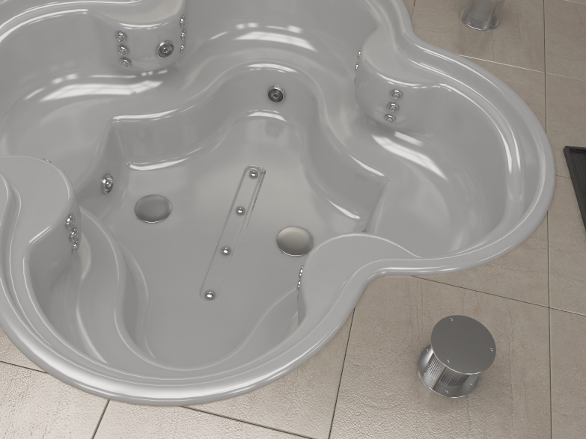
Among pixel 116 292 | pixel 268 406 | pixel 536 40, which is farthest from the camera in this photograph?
pixel 536 40

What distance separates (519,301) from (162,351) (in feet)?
3.92

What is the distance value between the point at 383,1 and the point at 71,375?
1.83 m

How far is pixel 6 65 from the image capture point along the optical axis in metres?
2.42

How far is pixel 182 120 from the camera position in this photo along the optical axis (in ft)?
8.87

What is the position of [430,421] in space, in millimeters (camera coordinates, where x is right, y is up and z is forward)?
(316, -464, 1513)

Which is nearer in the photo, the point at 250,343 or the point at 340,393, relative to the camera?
the point at 340,393

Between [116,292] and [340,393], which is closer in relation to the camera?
[340,393]

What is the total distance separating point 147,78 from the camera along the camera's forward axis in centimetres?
269

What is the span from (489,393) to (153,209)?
1.55 metres

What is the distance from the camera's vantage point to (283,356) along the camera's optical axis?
157 centimetres

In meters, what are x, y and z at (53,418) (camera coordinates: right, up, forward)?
(-0.53, -0.44, 1.45)

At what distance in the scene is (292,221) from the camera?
8.75 ft

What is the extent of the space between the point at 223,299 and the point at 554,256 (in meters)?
1.15

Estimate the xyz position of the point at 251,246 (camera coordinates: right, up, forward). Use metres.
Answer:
(-0.16, -0.10, 2.57)

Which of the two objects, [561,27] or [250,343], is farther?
[561,27]

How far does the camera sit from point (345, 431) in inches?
58.4

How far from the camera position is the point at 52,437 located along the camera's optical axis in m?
1.42

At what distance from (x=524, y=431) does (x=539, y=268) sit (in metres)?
0.49

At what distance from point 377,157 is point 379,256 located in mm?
810

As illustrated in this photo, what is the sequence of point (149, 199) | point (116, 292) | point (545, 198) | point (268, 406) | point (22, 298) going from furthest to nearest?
point (149, 199) → point (116, 292) → point (545, 198) → point (22, 298) → point (268, 406)

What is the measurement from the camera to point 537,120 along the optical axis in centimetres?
217

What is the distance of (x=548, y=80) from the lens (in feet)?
7.66
